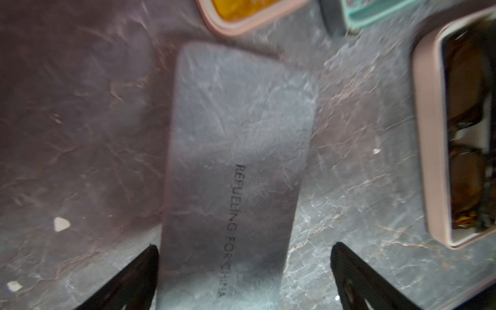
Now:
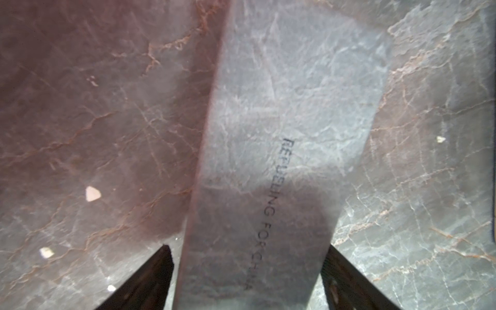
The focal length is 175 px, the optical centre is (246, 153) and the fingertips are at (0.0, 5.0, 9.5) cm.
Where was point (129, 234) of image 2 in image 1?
[101, 258]
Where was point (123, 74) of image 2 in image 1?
[87, 111]
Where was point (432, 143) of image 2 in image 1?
[369, 154]
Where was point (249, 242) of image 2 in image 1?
[217, 255]
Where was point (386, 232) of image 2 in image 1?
[340, 233]
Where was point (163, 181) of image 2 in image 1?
[132, 206]
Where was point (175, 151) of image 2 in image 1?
[142, 178]
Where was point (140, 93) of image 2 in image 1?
[104, 128]
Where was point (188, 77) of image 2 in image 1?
[150, 111]
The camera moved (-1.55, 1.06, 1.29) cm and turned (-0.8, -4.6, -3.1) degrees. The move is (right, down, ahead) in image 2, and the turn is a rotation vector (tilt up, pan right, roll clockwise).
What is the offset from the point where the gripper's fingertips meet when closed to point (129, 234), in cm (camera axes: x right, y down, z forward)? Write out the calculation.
Same point in image 1: (101, 258)
Lens distortion: small
Without the rotation = (101, 258) rotated by (0.8, 4.6, 3.1) degrees = (119, 241)
Disparity in x = 119 − 129 = -10 px
Pixels from centre = 119 − 246 = -127 px
Depth = (focal length × move right − pixels from centre × move ahead) ÷ disparity = (175 × (-1.55) − (-127) × 1.29) ÷ (-10) = (-271.25 − (-163.83)) ÷ (-10) = -107.42 ÷ (-10) = 10.7 cm
Right of the camera ≈ -7.2 cm
Down from the camera ≈ 4.6 cm
From the fingertips = (right, down, depth) − fingertips = (-7.2, 4.6, 10.7) − (0.0, 5.0, 9.5) = (-7.2, -0.4, 1.2) cm
Between the fingers? no
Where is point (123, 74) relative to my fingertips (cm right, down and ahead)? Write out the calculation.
Same point in image 1: (87, 111)
Lens distortion: small, but non-square pixels can throw off triangulation
Estimated depth ≈ 9.1 cm
Right of the camera ≈ -6.4 cm
Down from the camera ≈ -3.9 cm
From the fingertips = (right, down, depth) − fingertips = (-6.4, -3.9, 9.1) − (0.0, 5.0, 9.5) = (-6.4, -8.9, -0.4) cm
Between the fingers? no
